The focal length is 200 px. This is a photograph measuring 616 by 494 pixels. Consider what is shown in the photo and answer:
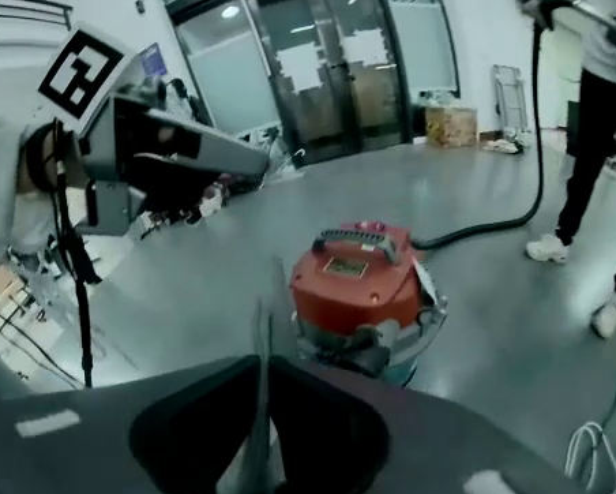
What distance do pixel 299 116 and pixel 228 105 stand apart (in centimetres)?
96.2

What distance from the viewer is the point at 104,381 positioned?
0.660 m

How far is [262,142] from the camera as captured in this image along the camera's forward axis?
2638 millimetres

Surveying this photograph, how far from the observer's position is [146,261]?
1697mm

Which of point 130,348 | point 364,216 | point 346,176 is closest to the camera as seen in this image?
point 130,348

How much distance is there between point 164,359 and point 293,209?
1475 mm

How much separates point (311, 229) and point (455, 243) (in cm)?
88.0

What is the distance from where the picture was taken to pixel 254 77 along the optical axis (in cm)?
214.8

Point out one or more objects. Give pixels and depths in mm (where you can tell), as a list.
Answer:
- red vacuum cleaner (364, 288)
- floor (180, 279): 1314 mm

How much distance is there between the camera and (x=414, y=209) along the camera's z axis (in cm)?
134.1

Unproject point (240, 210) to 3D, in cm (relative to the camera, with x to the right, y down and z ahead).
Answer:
(-71.7, -39.6, 210.3)

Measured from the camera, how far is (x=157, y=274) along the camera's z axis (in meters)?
1.428

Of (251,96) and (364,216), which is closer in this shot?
(364,216)

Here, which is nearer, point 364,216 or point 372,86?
point 364,216

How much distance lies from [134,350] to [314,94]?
3.181 meters

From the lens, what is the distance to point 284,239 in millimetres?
1419

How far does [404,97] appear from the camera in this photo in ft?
7.863

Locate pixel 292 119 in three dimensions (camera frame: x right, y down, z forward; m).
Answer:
(-0.162, -1.705, 2.505)
